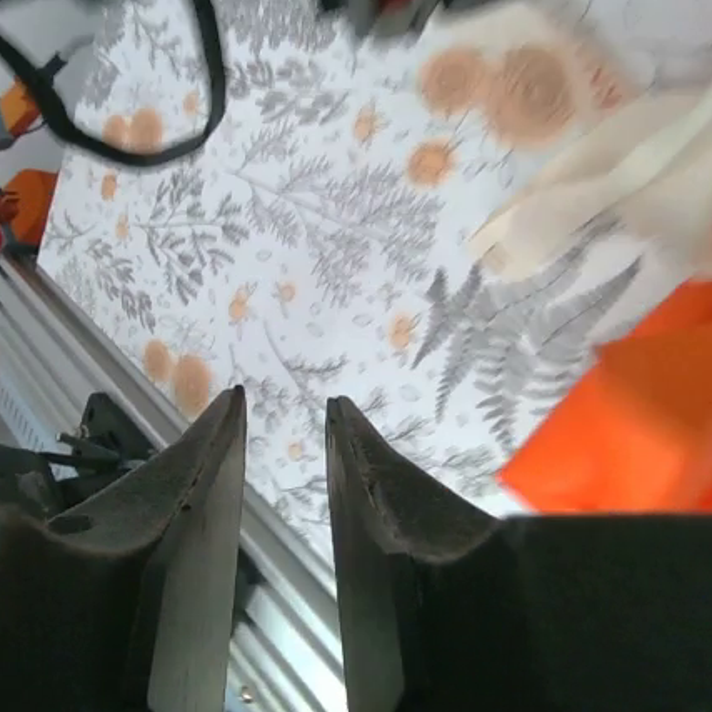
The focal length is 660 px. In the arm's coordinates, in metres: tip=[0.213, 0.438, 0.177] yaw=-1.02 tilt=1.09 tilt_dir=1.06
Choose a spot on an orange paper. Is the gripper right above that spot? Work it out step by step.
Orange paper: at (694, 412)
Going straight down, the gripper lands at: (565, 378)
Error right in the picture ≈ 0.064 m
Error up in the picture ≈ -0.002 m
Picture right, in the arm's axes = (cos(yaw), sin(yaw)) = (cos(-1.02), sin(-1.02)) = (0.523, -0.852)
Picture up, in the arm's axes = (-sin(yaw), cos(yaw)) = (0.852, 0.523)
Move = error right × picture right + error up × picture up = 0.064 × (0.523, -0.852) + (-0.002) × (0.852, 0.523) = (0.032, -0.056) m
Goal = tip + move = (0.213, 0.438) + (0.032, -0.056) = (0.245, 0.382) m
Distance to move = √(0.032² + (-0.056)²) = 0.064 m
Lined up (within 0.02 m)? 0.064 ≥ 0.02, so no
